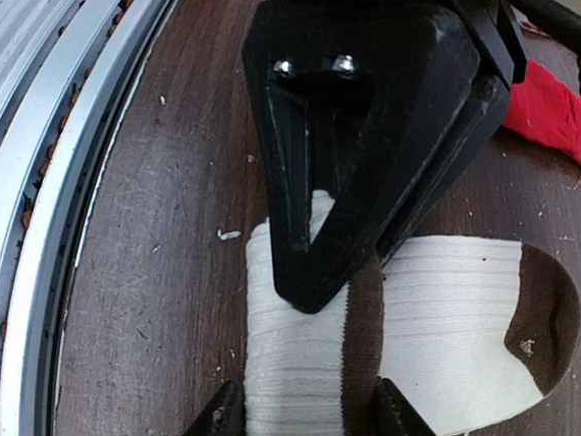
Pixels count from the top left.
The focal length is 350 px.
### How far is pixel (270, 3) from where the picture was taken? I need it in m. Just the number.
0.089

### How far is pixel (63, 359) from where the picture was taken? I need it in m. Just the number.
0.094

### How far is pixel (94, 87) from where the picture was taken? I need it in m. Just the number.
0.128

### How far is pixel (319, 83) from where the picture was taken? I need it in m. Just the number.
0.084

### How far is pixel (137, 337) from where the picture was taken? I need it in m. Just the number.
0.102

### How far is pixel (145, 200) from where the picture was taken? I need it in m. Just the number.
0.118

### Find the distance between pixel (292, 222) and the camera. I need it in m. Just the number.
0.091

### Roughly how far is pixel (145, 200) from pixel (319, 83) in the actual scene? I need it in m. Just the number.
0.074

